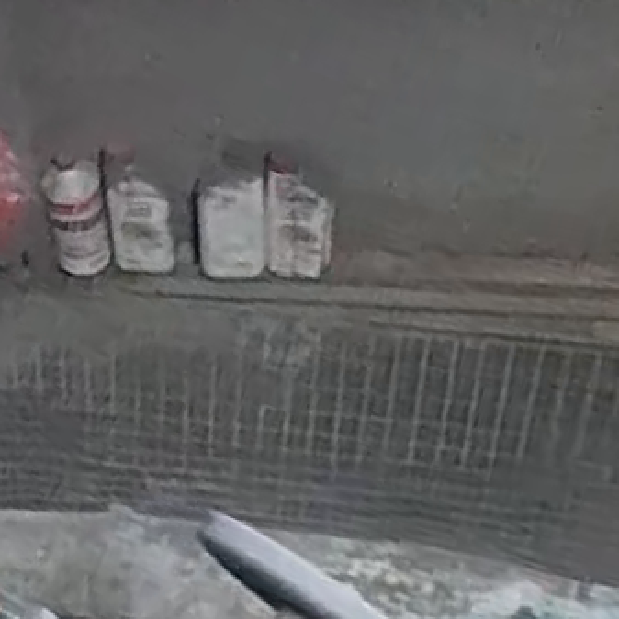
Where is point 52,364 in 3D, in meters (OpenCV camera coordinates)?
(-0.361, 0.077, 1.534)

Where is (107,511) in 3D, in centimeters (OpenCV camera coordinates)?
(-25.8, 25.3, 141.7)

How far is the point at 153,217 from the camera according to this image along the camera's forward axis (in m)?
1.517

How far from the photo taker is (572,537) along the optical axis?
4.657 feet

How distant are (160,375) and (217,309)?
0.126 m

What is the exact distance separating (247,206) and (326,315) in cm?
22.1

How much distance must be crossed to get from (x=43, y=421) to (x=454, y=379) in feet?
1.837

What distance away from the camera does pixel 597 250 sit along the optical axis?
62.89 inches

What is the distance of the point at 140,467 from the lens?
4.802 feet

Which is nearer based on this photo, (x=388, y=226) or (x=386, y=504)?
(x=386, y=504)

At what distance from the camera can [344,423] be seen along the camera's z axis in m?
1.497

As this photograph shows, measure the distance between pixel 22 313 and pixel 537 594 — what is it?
2.524 feet

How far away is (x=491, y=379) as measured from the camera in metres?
1.517

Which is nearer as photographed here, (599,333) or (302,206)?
(302,206)

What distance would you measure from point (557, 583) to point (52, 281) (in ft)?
2.576

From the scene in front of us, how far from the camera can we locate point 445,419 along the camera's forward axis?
4.903 ft

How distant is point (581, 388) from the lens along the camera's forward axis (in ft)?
5.002

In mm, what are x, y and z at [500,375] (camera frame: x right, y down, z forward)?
(251, 83, 1514)

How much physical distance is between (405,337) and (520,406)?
0.589ft

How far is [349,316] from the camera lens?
1.591m

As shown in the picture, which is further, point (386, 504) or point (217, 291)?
point (217, 291)
